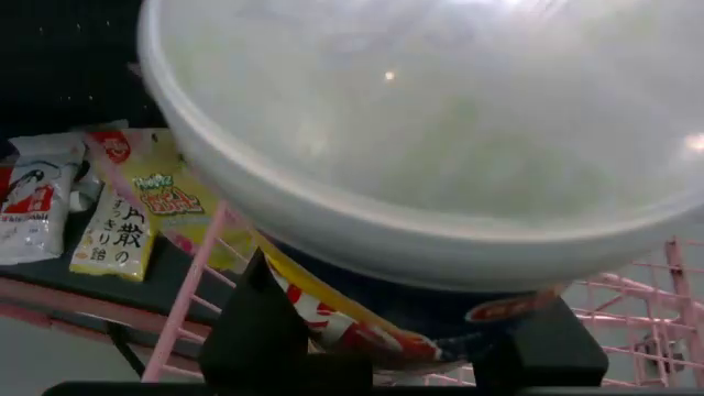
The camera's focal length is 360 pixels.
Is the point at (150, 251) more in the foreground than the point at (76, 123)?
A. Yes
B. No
A.
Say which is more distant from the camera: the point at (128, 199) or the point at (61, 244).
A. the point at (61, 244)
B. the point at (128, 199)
A.
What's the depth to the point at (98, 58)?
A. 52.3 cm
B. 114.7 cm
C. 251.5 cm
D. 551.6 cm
A.
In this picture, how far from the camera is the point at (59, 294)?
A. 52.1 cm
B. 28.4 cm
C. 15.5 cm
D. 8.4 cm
A.
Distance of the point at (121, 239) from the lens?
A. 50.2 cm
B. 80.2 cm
A.
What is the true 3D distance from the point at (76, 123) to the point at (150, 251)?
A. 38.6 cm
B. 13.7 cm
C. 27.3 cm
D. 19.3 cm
A.
